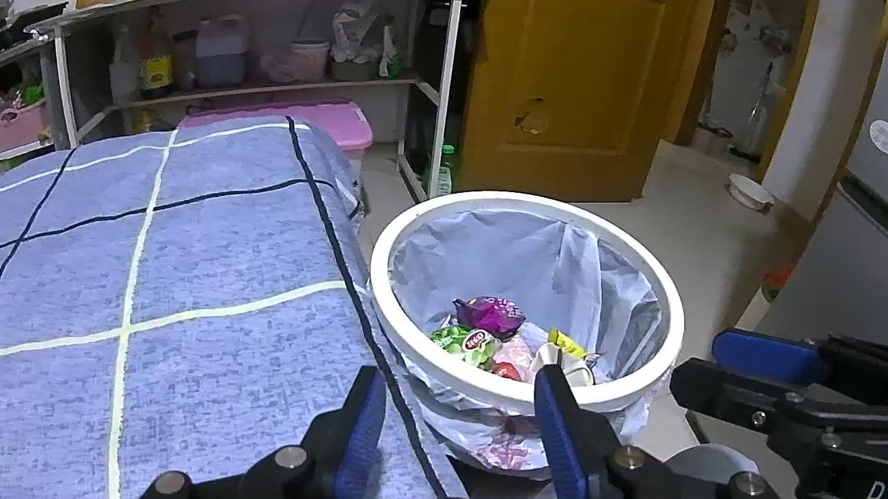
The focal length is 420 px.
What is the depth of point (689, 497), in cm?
6.6
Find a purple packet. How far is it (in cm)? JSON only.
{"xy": [488, 311], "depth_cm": 36.7}
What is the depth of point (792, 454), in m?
0.083
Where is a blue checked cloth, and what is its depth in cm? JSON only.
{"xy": [141, 289], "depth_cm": 23.4}
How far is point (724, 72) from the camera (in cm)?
236.2
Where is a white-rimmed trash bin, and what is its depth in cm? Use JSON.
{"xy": [656, 289], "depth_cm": 32.6}
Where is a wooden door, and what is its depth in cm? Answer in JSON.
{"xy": [595, 1], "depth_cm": 106.6}
